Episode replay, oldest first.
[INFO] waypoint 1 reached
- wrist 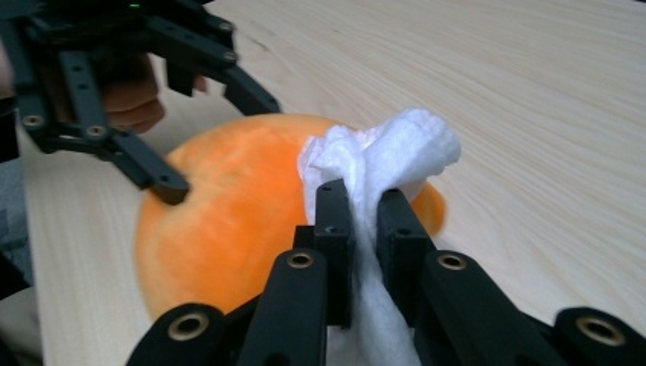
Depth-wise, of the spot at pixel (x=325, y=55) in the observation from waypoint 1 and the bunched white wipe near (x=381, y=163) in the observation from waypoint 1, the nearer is the bunched white wipe near (x=381, y=163) in the observation from waypoint 1.
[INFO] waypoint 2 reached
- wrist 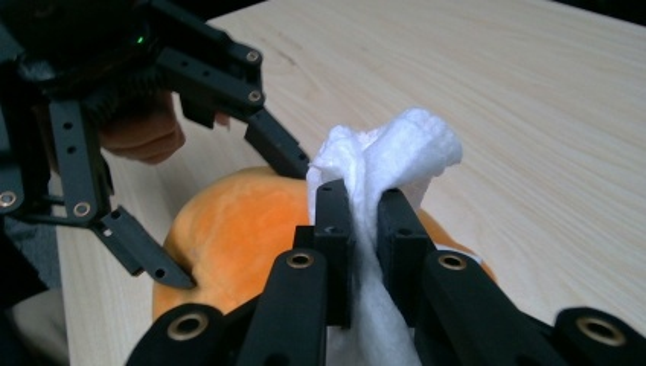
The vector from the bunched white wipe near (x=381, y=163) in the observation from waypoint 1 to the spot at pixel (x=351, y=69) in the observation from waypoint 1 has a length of 0.253 m.
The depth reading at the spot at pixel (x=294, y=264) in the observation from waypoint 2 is 0.067 m.
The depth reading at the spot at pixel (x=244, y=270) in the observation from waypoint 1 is 0.104 m.
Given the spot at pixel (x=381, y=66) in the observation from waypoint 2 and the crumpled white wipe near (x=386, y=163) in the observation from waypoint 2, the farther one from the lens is the spot at pixel (x=381, y=66) in the observation from waypoint 2.
